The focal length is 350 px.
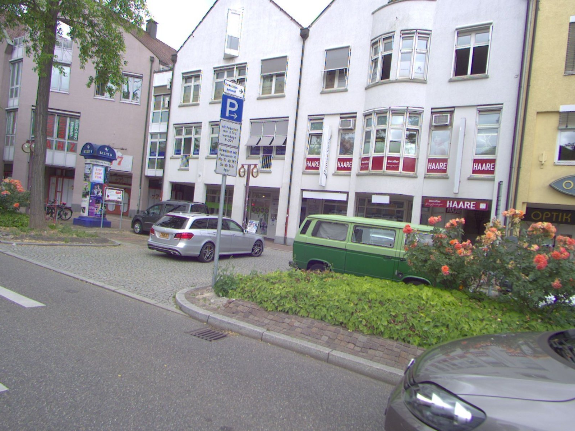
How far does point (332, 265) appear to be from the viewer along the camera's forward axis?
8.48 m

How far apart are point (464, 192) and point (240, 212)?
1196 centimetres

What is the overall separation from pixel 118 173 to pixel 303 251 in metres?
23.1

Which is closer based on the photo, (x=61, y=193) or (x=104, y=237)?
(x=104, y=237)

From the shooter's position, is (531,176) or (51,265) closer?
(51,265)

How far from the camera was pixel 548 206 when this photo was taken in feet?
49.1

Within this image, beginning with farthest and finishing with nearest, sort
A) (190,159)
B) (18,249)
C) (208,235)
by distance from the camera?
(190,159) → (208,235) → (18,249)

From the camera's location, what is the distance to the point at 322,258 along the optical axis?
30.5ft

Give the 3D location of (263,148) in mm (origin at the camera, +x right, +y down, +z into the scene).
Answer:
(-1395, -3790, 21043)

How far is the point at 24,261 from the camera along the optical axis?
790 centimetres

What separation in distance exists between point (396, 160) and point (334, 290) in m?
12.3

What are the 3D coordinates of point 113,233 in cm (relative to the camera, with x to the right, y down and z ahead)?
(-827, 85, 1664)

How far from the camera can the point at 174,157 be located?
2438 centimetres

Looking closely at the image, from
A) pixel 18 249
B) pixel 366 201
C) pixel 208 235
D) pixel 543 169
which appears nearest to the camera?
pixel 18 249

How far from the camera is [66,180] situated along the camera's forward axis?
94.5 feet

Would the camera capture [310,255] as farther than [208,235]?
No

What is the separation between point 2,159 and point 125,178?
28.9 feet

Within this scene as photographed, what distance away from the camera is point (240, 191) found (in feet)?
69.9

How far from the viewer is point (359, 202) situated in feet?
67.4

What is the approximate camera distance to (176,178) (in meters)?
24.2

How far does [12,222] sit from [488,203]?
728 inches

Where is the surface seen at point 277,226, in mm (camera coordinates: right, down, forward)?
(-531, 607, 19893)

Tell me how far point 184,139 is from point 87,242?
1412cm
